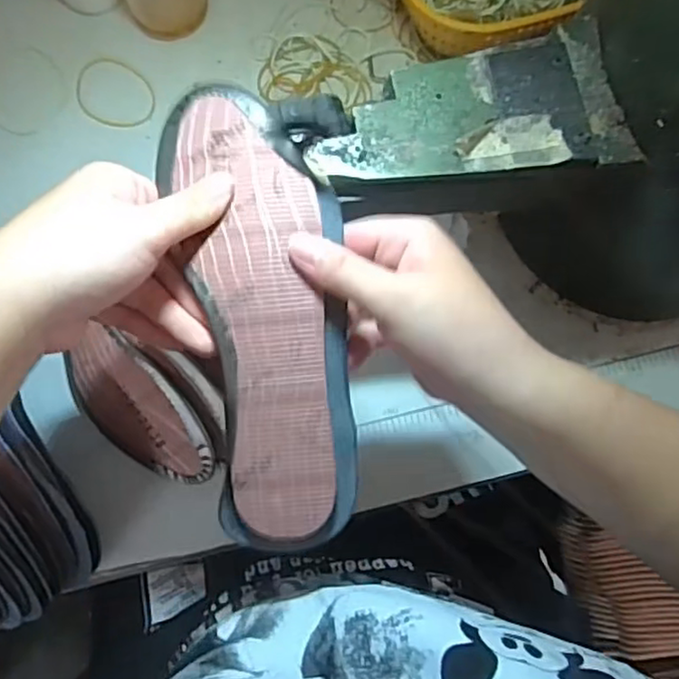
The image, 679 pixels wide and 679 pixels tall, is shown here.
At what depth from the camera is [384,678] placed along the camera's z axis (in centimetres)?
30.8

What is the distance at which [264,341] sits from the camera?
1.079 ft

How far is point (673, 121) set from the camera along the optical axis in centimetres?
32.7

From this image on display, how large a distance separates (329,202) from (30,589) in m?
0.33

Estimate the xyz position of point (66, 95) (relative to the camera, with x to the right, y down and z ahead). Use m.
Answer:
(-0.228, -0.204, 0.550)

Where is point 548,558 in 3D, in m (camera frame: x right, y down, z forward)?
(0.180, 0.188, 0.566)

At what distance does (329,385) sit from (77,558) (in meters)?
0.24

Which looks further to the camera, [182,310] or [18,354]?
[182,310]

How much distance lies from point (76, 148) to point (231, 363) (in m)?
0.32

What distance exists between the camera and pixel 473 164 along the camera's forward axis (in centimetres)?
34.7

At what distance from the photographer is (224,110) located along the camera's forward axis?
345 millimetres

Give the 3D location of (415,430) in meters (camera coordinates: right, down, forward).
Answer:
(0.058, 0.070, 0.503)

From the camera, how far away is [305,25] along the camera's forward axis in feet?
1.84

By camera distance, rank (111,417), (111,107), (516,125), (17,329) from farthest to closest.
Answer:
(111,107), (111,417), (516,125), (17,329)

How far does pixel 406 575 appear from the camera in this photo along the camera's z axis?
48.9 centimetres

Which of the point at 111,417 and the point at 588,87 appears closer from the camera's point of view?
the point at 588,87

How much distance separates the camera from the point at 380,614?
0.33m

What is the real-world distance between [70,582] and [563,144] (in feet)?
1.39

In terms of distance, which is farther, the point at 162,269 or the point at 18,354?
the point at 162,269

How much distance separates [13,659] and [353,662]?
1146 mm

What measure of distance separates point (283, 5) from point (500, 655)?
0.52 m

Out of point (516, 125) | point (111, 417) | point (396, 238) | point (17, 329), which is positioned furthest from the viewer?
point (111, 417)

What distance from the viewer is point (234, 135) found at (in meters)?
0.34
